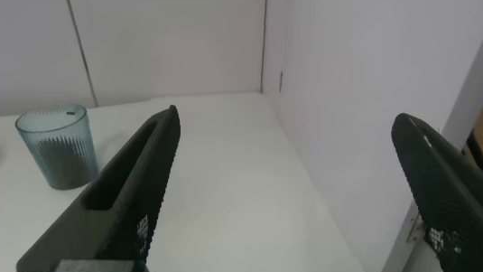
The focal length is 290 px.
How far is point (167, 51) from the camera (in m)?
0.674
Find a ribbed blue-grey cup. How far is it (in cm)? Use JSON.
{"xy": [58, 145], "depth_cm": 41.0}
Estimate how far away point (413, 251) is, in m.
0.317
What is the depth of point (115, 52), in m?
0.645
